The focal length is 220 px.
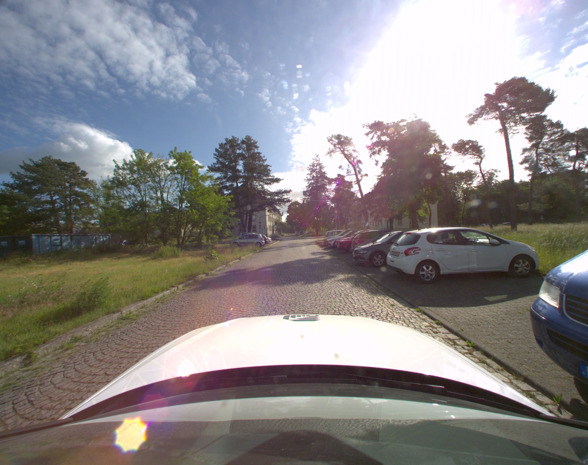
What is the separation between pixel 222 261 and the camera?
1123 centimetres

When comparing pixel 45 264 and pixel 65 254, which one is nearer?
pixel 45 264

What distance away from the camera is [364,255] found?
901cm

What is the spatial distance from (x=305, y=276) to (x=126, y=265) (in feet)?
34.8

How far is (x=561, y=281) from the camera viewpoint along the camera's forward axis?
2.00 m

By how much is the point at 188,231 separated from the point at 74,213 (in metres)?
38.6

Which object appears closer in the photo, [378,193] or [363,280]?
[363,280]

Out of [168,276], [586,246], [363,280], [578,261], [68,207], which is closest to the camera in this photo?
[578,261]

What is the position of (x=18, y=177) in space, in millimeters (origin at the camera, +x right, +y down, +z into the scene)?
(-50654, -9657, 39867)

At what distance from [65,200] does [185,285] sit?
184 ft

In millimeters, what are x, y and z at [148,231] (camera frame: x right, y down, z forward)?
(-14822, 80, 21764)

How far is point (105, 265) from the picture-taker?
12.3m

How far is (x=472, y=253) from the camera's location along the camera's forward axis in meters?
6.04

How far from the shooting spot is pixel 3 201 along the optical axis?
1558 inches

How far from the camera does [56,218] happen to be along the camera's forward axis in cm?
4369

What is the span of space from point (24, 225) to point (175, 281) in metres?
53.2

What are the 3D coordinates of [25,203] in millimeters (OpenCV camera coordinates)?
(-48254, -4798, 38863)

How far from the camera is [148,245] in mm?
23325

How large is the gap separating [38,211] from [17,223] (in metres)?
3.21

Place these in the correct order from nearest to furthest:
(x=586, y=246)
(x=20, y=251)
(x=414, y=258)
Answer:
(x=586, y=246), (x=414, y=258), (x=20, y=251)

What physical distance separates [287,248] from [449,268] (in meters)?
14.4

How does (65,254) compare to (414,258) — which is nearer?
(414,258)

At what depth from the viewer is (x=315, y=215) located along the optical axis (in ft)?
216
